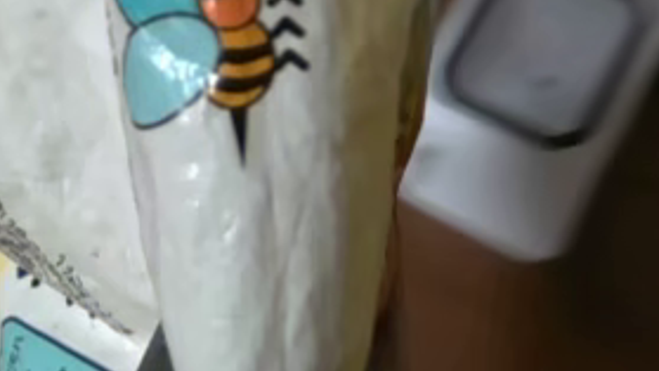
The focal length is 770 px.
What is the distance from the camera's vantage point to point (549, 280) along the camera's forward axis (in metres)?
0.379

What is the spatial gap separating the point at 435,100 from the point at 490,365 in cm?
11.9

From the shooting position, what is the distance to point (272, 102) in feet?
0.208

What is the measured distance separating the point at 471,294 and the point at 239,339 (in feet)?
1.057

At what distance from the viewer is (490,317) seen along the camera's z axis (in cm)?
37.2

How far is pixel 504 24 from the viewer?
35.9 cm

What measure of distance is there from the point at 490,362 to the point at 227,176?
0.318 metres

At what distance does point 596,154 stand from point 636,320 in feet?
0.268

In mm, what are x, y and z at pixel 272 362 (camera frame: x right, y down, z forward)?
(-5, 15, 67)

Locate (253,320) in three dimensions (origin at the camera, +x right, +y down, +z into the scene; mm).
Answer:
(-7, 11, 66)

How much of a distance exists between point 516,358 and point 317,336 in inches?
12.26

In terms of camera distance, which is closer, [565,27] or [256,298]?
[256,298]

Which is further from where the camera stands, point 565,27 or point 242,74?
point 565,27

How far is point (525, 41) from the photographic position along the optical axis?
1.162ft

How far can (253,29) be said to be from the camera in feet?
0.201

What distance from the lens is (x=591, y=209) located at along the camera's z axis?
39.5 cm

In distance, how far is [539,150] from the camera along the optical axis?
343 millimetres

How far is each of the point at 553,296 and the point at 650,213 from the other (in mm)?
65

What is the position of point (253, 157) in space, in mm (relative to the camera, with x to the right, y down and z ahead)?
(-6, -2, 64)

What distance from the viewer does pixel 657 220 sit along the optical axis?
389 millimetres
